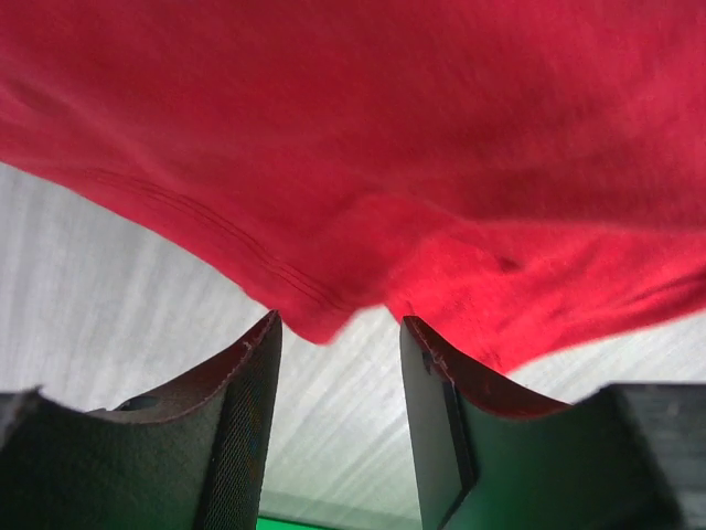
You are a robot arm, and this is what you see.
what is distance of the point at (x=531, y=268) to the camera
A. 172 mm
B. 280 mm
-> A.
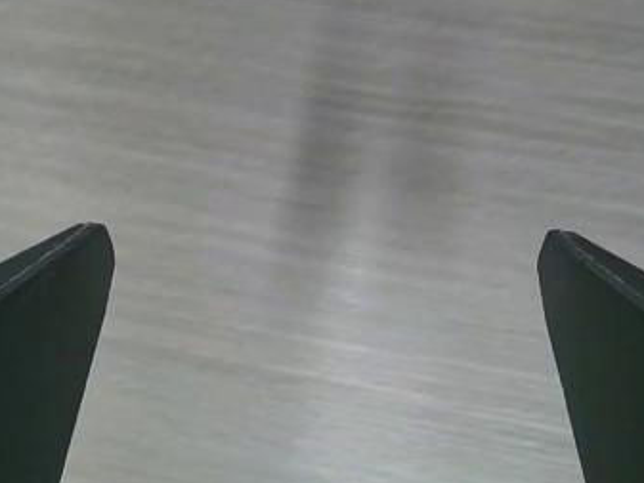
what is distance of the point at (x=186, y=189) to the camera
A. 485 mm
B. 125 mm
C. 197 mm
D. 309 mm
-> D.
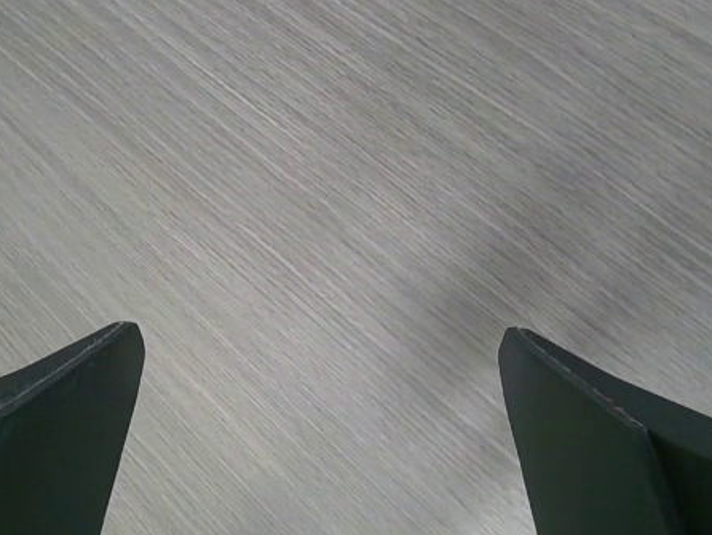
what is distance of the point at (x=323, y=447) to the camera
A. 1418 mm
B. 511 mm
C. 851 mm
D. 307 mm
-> D.
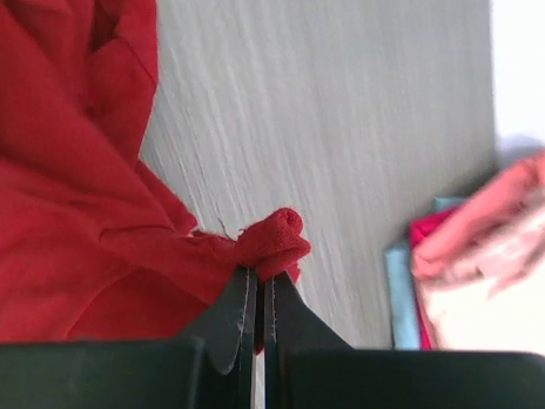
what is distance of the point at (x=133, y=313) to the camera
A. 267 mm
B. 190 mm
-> A.
